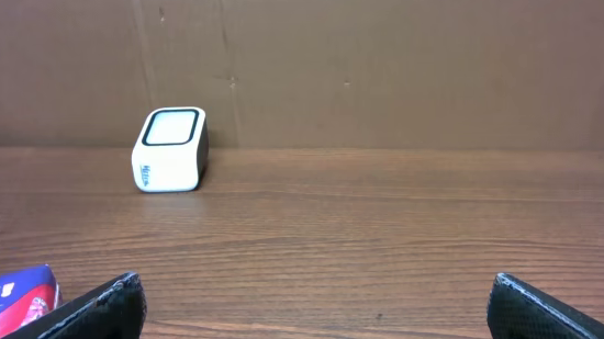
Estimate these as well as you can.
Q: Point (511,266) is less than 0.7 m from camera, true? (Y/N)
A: Y
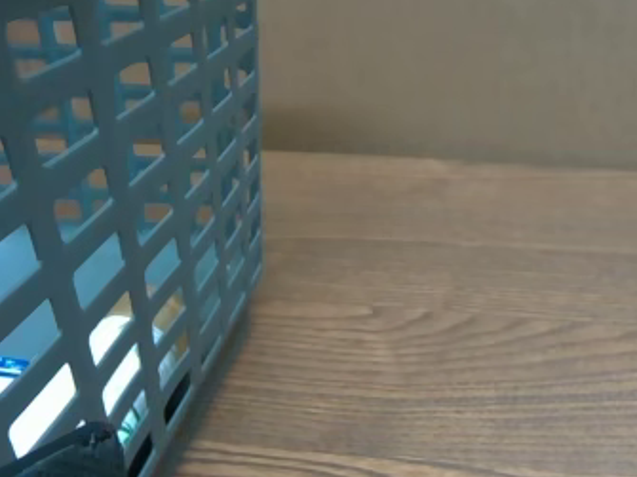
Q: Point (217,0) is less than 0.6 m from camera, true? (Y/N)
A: Y
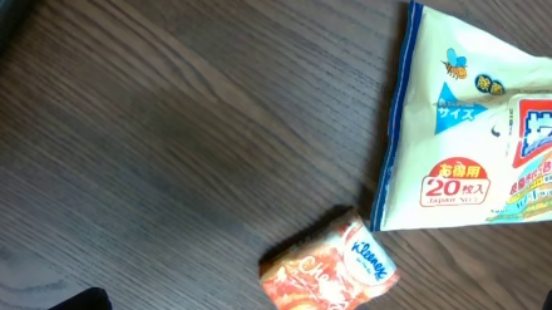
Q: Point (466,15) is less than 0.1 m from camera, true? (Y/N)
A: N
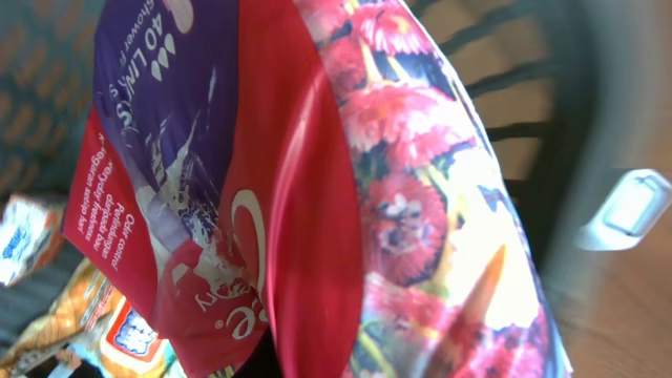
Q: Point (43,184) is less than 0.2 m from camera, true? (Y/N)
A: N
